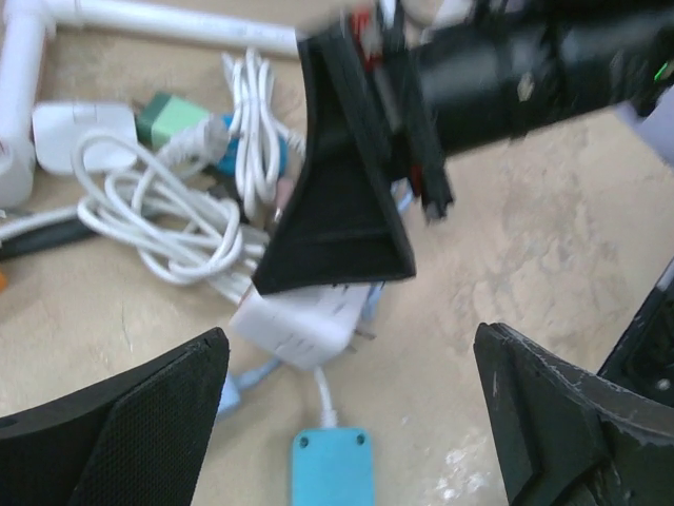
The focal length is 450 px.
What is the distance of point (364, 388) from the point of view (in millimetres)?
333

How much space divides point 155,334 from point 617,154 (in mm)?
568

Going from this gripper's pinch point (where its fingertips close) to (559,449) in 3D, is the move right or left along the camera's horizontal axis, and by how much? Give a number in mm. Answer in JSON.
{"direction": "right", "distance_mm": 34}

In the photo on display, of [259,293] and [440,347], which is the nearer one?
[259,293]

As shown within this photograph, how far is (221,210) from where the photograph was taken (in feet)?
1.108

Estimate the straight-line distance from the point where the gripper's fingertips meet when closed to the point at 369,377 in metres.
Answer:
0.202

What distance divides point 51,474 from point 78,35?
0.456 meters

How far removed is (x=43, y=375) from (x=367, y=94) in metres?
0.266

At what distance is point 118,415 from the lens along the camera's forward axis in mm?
86

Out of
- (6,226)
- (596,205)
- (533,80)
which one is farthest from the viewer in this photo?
(596,205)

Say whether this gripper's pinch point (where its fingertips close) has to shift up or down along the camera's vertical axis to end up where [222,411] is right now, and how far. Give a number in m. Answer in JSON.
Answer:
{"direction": "down", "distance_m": 0.074}

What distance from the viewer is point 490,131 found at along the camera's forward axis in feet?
0.633

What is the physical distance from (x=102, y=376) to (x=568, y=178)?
49.0 centimetres

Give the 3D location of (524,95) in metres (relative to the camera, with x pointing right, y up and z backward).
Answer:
(0.077, 0.065, -0.179)

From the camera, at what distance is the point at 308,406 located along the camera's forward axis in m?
0.318

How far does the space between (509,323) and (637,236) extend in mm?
231

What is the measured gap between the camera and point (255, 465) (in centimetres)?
29.3

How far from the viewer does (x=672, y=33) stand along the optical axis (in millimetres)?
161

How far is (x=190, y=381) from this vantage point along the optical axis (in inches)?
4.64

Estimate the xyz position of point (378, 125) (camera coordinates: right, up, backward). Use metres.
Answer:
(0.015, 0.045, -0.160)

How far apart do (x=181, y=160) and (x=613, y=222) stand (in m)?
0.452

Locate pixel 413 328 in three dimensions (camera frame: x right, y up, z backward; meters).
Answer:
(0.063, -0.061, -0.365)

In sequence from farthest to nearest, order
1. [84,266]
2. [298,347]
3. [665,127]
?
[665,127] → [84,266] → [298,347]

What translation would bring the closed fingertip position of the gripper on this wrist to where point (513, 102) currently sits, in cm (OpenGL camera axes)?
(6.6, 8.8, -3.3)

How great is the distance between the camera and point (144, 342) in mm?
314

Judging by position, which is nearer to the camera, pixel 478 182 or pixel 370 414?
pixel 370 414

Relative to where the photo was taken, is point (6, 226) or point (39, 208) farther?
point (39, 208)
